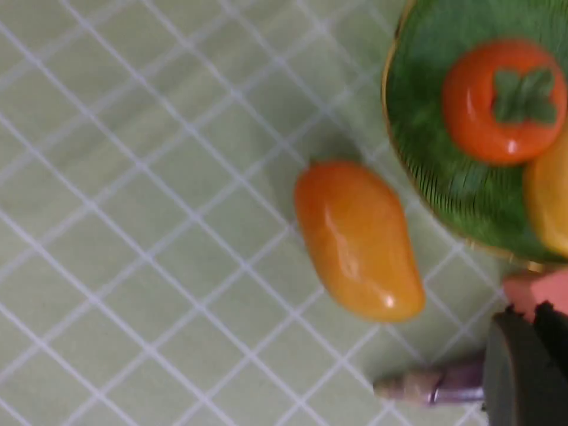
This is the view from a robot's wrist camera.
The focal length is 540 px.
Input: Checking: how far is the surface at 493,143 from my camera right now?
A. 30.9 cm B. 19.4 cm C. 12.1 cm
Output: A. 30.9 cm
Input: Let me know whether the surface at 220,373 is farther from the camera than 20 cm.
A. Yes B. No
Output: A. Yes
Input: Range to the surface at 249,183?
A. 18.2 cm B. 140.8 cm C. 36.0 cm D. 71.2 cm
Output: C. 36.0 cm
